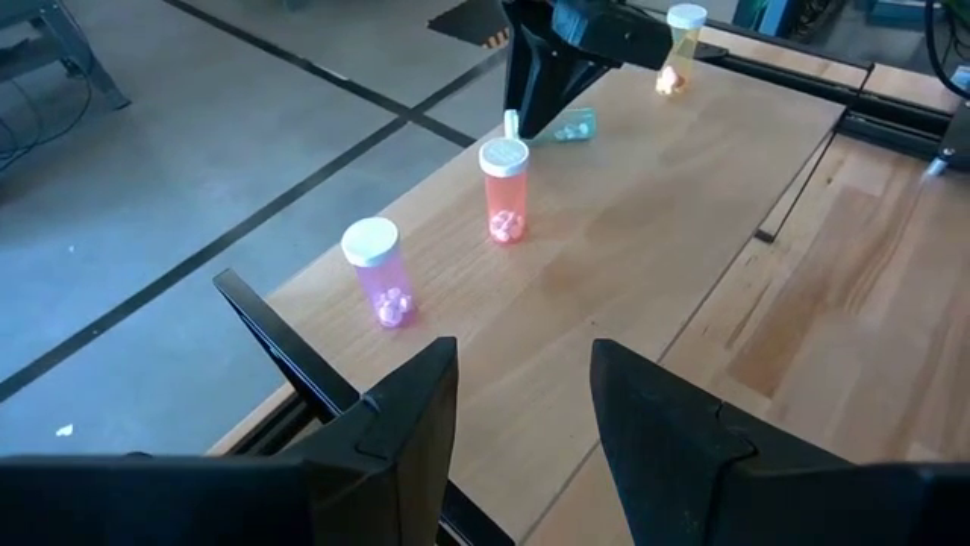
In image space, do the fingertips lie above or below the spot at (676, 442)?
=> Above.
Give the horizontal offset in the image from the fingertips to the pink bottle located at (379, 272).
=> Left: 2.4 inches.
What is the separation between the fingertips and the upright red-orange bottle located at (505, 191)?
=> About 6.9 inches.
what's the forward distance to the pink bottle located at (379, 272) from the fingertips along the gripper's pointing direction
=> About 4.7 inches.
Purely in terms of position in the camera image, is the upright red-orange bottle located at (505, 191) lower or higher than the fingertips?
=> Higher.
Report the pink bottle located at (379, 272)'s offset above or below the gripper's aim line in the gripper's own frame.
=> Down: 0.8 inches.
